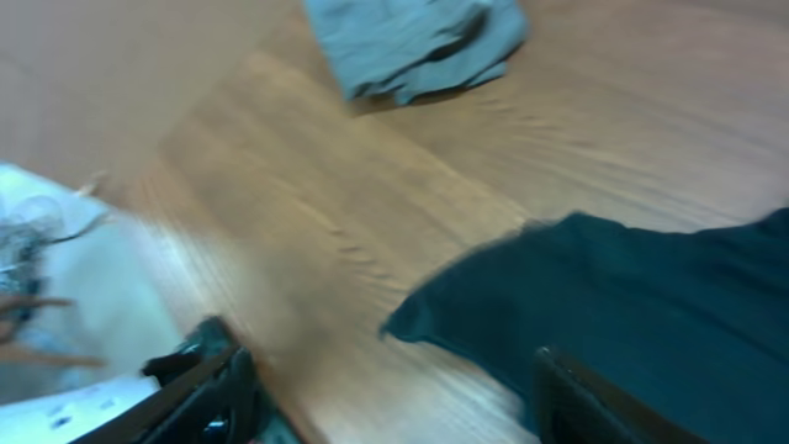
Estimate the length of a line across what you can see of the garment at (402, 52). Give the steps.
Real size ≈ 26.3 cm
Endpoints: (324, 52), (511, 52)
Size in pixels = 511 - 324 = 187 px
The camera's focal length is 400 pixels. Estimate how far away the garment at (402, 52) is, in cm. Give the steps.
Distance = focal length · real size / size in pixels = 400 · 26.3 / 187 = 56.3 cm
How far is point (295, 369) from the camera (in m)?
0.496
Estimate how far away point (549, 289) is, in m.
0.433
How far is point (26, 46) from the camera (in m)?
0.613
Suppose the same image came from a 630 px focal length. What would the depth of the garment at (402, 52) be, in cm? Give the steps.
Distance = focal length · real size / size in pixels = 630 · 26.3 / 187 = 88.6 cm
